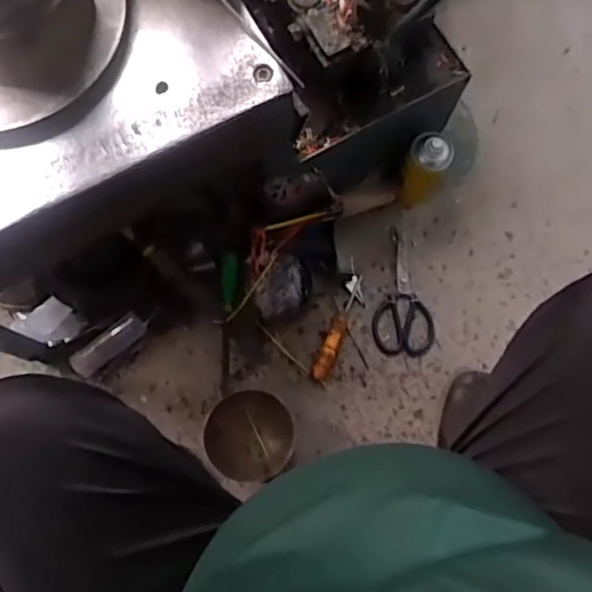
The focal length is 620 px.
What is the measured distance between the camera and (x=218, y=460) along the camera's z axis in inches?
38.09

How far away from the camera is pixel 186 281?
38.15 inches

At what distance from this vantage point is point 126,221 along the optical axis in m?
0.904

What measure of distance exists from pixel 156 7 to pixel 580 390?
0.579m

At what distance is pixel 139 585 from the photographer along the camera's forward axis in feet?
1.712

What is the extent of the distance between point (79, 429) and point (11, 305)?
48.2 cm

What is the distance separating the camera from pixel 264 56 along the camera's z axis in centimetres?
63.1

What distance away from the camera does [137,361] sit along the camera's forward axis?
0.989 m

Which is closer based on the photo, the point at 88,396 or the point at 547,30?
the point at 88,396

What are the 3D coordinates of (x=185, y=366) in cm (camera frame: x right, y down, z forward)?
(-17.7, 11.3, 98.5)

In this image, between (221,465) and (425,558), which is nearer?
(425,558)

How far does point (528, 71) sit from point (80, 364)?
3.241ft

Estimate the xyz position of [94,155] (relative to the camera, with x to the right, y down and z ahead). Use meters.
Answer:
(-0.196, -0.137, 0.600)

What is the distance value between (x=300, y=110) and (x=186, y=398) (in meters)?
0.490

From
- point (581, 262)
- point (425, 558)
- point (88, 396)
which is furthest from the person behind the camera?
point (581, 262)

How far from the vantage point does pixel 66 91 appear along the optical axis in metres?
0.583

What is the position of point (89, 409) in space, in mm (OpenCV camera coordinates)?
(-187, 102, 556)

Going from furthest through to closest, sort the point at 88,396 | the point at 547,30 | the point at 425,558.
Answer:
the point at 547,30, the point at 88,396, the point at 425,558

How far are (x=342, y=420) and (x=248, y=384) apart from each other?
0.527ft

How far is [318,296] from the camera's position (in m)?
1.014

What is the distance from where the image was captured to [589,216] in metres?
1.046

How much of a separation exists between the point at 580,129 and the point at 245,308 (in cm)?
72.0

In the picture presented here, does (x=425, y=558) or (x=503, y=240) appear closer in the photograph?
(x=425, y=558)
